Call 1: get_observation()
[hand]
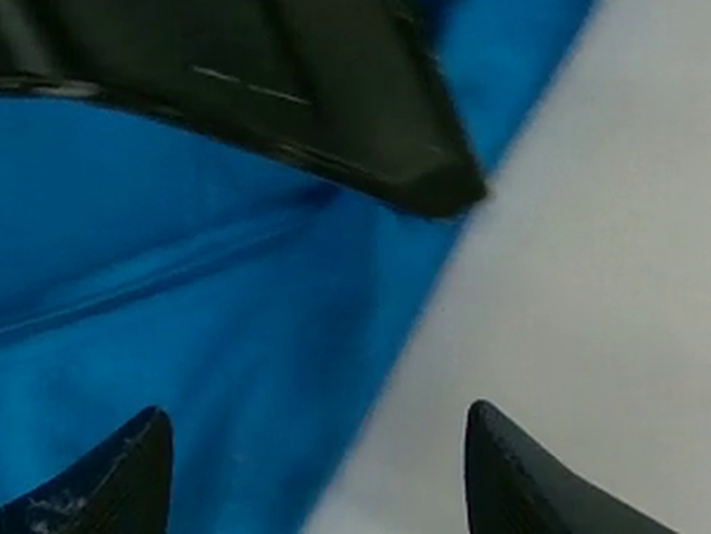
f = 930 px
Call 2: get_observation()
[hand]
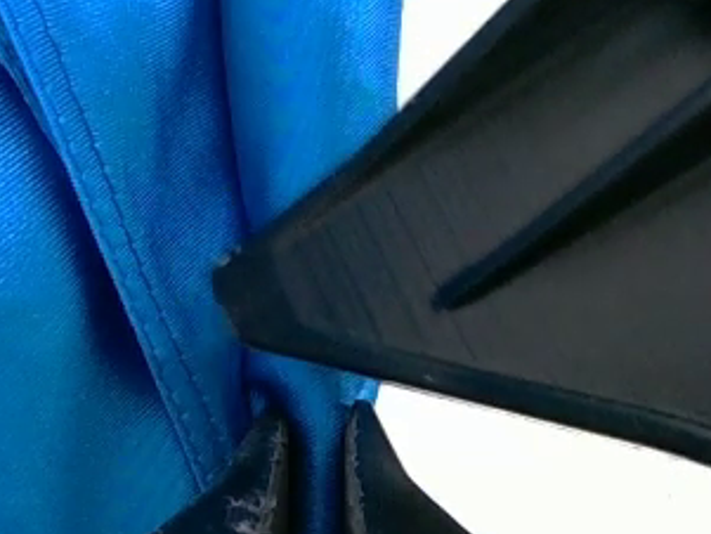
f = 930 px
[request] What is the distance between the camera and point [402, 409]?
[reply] 18.4 centimetres.
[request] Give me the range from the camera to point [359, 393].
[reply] 14.5 centimetres.
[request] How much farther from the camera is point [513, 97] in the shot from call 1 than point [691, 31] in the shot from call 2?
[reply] 9.6 centimetres.
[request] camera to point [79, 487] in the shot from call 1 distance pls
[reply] 10.9 centimetres.
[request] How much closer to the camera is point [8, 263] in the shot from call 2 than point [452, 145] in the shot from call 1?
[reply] 4.7 centimetres.
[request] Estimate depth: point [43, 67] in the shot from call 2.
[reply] 13.2 centimetres.
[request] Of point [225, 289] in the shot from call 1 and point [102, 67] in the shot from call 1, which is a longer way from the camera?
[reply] Point [225, 289] in the shot from call 1.
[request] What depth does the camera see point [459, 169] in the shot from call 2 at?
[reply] 11.8 centimetres.
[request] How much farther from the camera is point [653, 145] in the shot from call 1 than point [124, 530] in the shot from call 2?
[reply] 5.2 centimetres.
